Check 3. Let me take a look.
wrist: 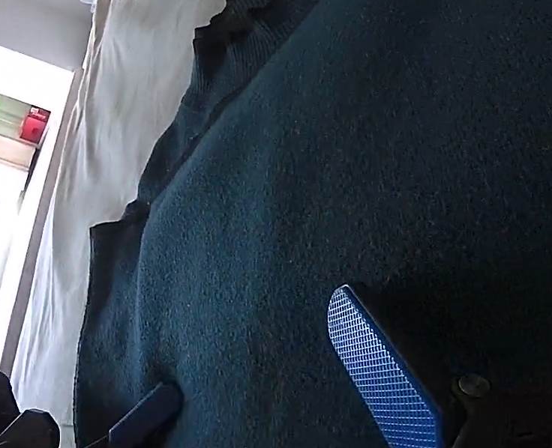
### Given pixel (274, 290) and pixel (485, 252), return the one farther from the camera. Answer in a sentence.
Of pixel (274, 290) and pixel (485, 252), the one farther from the camera is pixel (274, 290).

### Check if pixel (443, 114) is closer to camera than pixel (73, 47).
yes

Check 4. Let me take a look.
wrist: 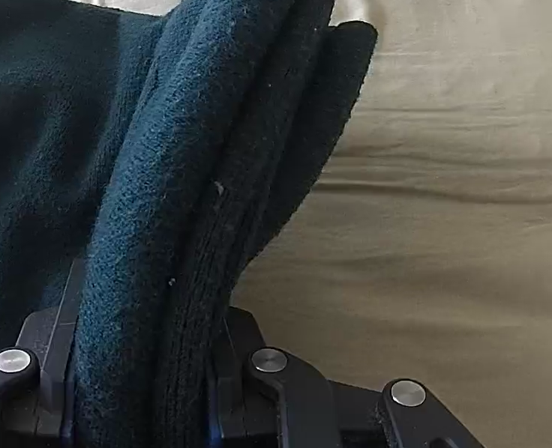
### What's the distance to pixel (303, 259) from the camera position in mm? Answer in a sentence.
In this image, the depth of pixel (303, 259) is roughly 233 mm.

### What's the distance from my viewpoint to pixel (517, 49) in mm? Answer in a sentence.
Pixel (517, 49) lies at roughly 271 mm from the camera.

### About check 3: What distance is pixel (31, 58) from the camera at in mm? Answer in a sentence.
Pixel (31, 58) sits 1831 mm from the camera.

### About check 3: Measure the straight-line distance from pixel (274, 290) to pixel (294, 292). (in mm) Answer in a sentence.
Pixel (274, 290) and pixel (294, 292) are 11 mm apart.

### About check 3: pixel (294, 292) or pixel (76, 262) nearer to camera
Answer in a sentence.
From the camera's viewpoint, the closer of pixel (294, 292) and pixel (76, 262) is pixel (294, 292).

